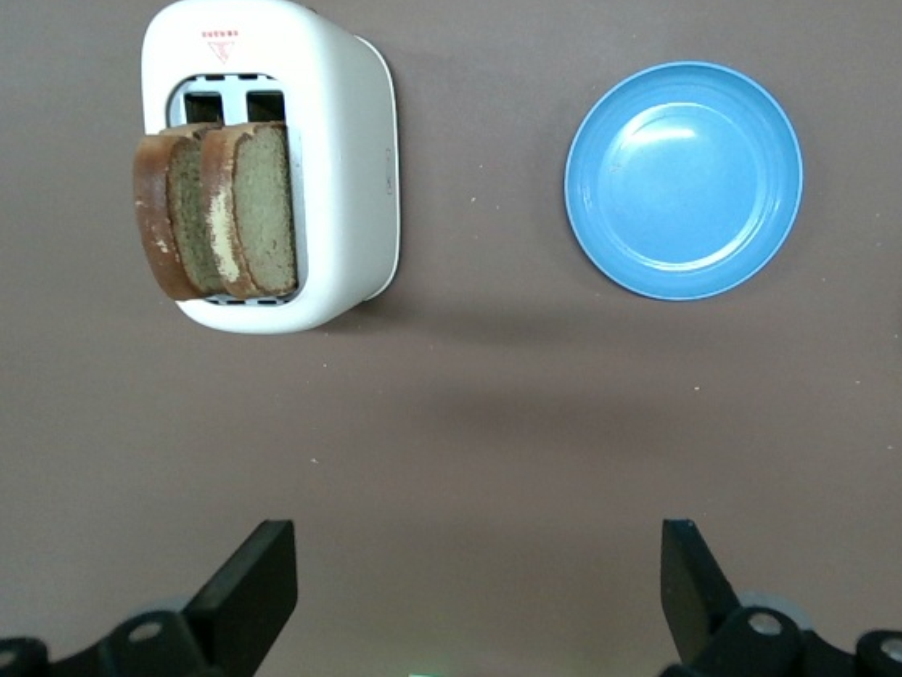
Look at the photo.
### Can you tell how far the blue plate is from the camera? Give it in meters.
roughly 0.539 m

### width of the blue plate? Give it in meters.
roughly 0.199 m

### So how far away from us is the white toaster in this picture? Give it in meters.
roughly 0.406 m

